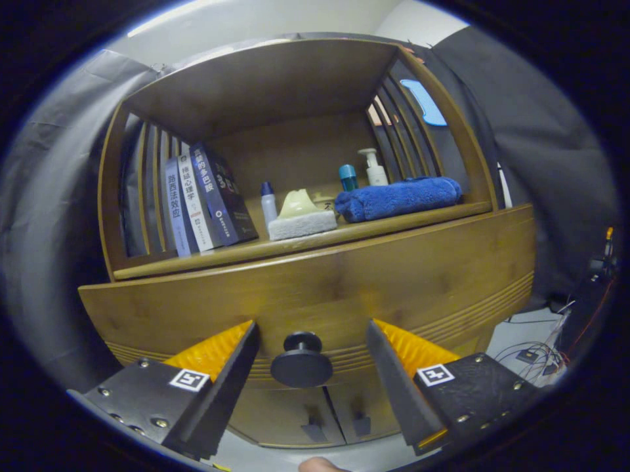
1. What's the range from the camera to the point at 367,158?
It's roughly 482 millimetres from the lens.
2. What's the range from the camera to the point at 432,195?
It's roughly 258 millimetres from the lens.
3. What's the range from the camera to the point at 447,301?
It's roughly 161 millimetres from the lens.
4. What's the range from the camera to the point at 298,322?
It's roughly 153 millimetres from the lens.
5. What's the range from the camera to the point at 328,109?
It's roughly 512 millimetres from the lens.
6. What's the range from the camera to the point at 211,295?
It's roughly 149 millimetres from the lens.
